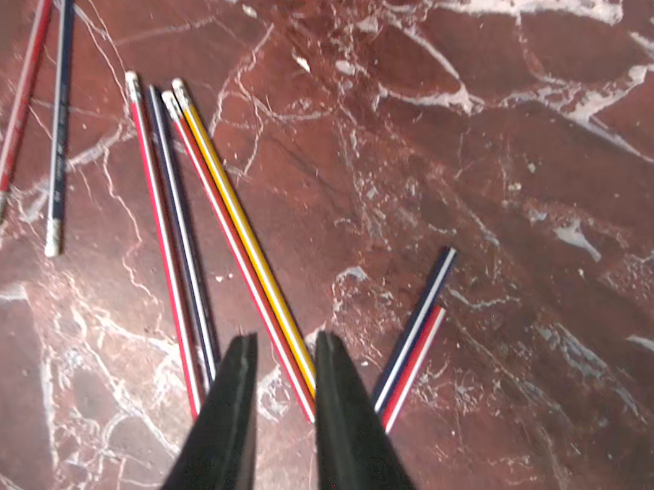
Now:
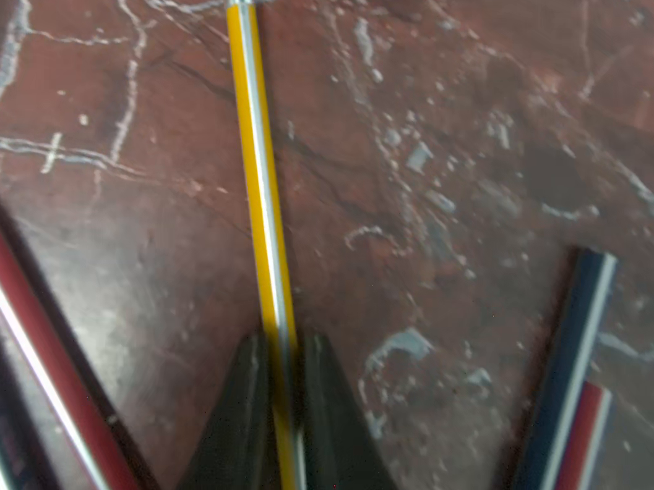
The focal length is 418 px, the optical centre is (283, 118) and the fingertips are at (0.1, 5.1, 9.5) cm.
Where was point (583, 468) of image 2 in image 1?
[427, 341]
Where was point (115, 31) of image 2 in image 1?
[251, 123]
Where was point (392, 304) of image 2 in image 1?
[351, 254]
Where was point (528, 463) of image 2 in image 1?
[403, 336]
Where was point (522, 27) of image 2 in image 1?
[428, 142]
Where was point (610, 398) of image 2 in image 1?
[444, 313]
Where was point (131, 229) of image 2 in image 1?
[247, 202]
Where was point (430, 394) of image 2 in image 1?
[363, 297]
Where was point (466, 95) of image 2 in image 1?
[397, 169]
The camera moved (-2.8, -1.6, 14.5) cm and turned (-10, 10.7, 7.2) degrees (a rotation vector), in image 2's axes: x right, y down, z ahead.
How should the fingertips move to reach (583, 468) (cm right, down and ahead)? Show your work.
Same point in image 1: (427, 341)
Lens distortion: small
With the camera's turn undone = (427, 341) rotated by (10, -10.7, -7.2) degrees = (357, 234)
Parallax in y = 234 - 468 = -234 px
Pixels from centre = 234 - 118 = 116 px
Depth = (focal length * move down - pixels from centre * move ahead) / parallax = (418 * (-1.6) - 116 * 14.5) / (-234) = (-668.8 - 1682) / (-234) = -2350.8 / (-234) = 10.0 cm
Right of the camera ≈ 7.2 cm
Down from the camera ≈ 7.8 cm
From the fingertips = (right, down, depth) - fingertips = (7.2, 7.8, 10.0) - (0.1, 5.1, 9.5) = (7.1, 2.7, 0.5) cm
Between the fingers? no
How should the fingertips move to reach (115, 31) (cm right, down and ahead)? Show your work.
Same point in image 1: (251, 123)
Lens distortion: small
With the camera's turn undone = (251, 123) rotated by (10, -10.7, -7.2) degrees = (166, 58)
Parallax in x = 166 - 115 = 51 px
Pixels from centre = 166 - 283 = -117 px
Depth = (focal length * move right - pixels from centre * move ahead) / parallax = (418 * (-2.8) - (-117) * 14.5) / 51 = (-1170.4 - (-1696.5)) / 51 = 526.1 / 51 = 10.3 cm
Right of the camera ≈ -4.2 cm
Down from the camera ≈ -2.0 cm
From the fingertips = (right, down, depth) - fingertips = (-4.2, -2.0, 10.3) - (0.1, 5.1, 9.5) = (-4.3, -7.1, 0.8) cm
Between the fingers? no
